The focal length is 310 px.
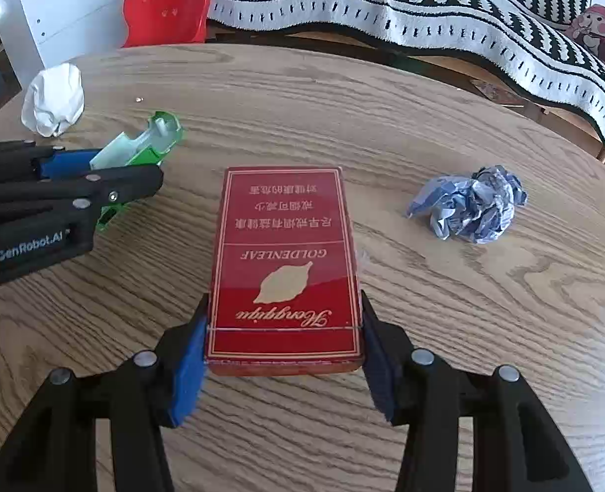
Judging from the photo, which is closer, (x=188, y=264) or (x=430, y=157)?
(x=188, y=264)

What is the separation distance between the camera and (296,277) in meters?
0.11

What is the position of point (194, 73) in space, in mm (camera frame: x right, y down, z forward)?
(-109, -176, 261)

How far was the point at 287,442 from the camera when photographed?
0.11m

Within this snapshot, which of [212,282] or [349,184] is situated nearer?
[212,282]

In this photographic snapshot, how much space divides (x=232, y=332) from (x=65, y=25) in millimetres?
1457

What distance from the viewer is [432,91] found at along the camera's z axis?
0.25 meters

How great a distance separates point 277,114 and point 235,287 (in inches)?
6.41

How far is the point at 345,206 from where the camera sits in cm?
12.3

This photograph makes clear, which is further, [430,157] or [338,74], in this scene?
[338,74]

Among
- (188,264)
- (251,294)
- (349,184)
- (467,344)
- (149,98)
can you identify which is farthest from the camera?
(149,98)

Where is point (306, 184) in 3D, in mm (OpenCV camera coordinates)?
(2, -26, 129)

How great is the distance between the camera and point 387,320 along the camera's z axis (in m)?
0.14

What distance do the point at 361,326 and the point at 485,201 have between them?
0.319 feet

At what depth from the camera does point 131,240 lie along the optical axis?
6.22 inches

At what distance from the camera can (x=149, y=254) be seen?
0.505 ft

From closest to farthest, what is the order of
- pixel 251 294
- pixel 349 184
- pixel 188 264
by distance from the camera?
pixel 251 294
pixel 188 264
pixel 349 184

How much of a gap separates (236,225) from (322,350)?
0.187ft

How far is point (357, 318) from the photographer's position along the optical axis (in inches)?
3.97

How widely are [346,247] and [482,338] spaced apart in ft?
0.30

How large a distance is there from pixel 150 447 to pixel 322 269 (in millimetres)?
80

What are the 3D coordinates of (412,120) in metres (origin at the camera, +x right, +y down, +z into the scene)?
(0.090, -0.100, 0.221)

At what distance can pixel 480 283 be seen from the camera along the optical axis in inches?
5.83
